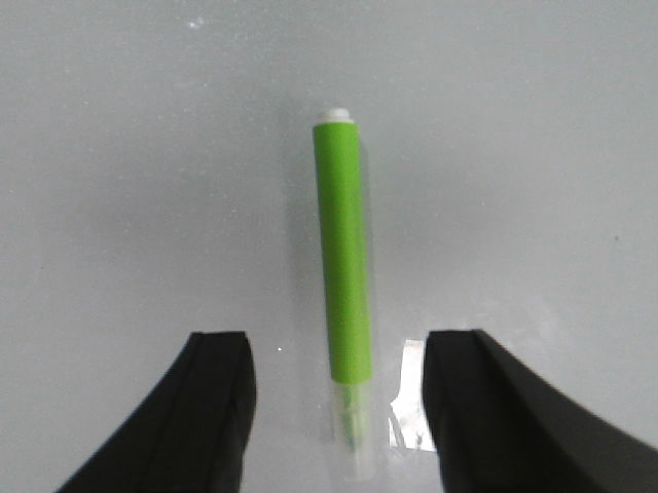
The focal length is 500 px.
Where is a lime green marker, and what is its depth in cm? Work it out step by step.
Position in the image: (336, 133)
Endpoints: (325, 294), (367, 291)
Apparent size = sqrt((367 - 325)^2 + (294 - 291)^2) = 42 px
Actual size: about 1.5 cm
Distance from the camera = focal length * actual size / apparent size = 500 * 1.5 / 42 = 17.9 cm
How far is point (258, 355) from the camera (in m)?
0.196
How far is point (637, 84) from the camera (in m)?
0.182
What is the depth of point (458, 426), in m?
0.083
